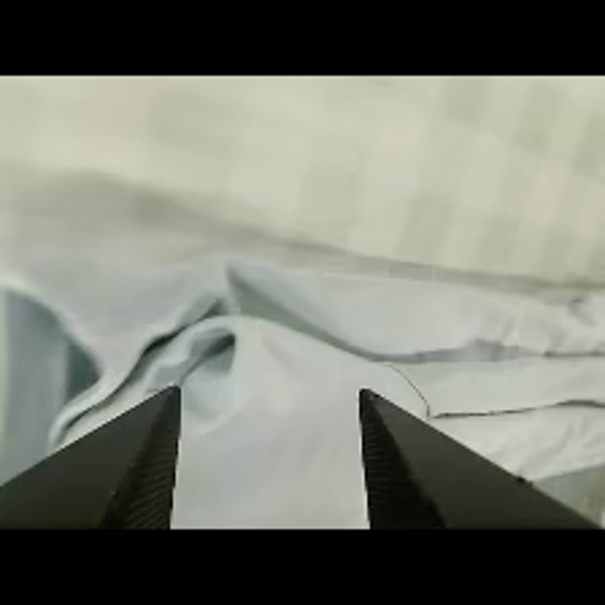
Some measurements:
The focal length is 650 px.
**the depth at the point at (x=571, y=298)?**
50.0cm.

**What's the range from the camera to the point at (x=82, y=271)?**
24.2cm.

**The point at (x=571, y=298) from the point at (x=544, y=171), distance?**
12.8cm.

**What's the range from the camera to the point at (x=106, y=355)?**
25.8cm.

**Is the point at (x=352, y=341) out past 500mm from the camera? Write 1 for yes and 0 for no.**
0

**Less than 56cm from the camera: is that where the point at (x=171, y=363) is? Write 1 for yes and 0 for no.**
1

